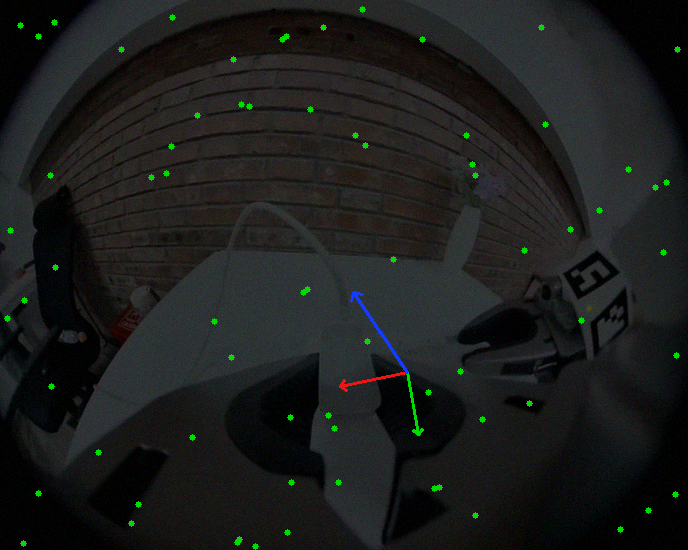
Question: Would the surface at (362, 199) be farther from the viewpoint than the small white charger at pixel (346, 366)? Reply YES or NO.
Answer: YES

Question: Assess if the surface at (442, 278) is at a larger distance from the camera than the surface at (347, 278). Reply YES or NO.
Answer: YES

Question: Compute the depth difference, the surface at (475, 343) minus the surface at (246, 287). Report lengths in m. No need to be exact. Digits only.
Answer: -0.11

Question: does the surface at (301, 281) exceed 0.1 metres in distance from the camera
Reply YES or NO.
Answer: YES

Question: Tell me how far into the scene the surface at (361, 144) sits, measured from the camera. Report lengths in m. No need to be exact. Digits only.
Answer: 0.34

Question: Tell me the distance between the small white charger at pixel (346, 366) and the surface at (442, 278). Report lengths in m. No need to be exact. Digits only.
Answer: 0.43

